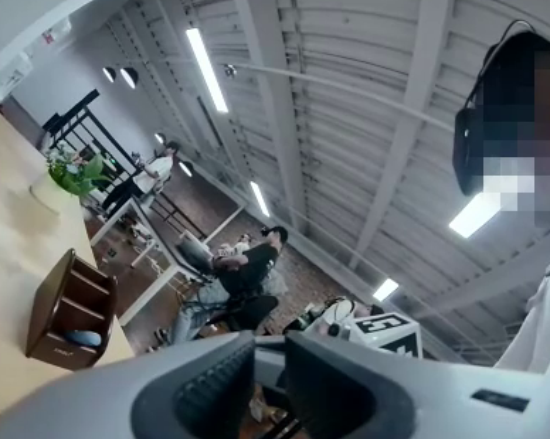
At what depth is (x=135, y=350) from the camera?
129.8 centimetres

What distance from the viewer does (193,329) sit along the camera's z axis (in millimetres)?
1709

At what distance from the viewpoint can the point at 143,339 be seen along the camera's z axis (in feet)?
4.898

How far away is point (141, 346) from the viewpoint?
1391mm

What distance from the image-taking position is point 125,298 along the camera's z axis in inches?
69.97
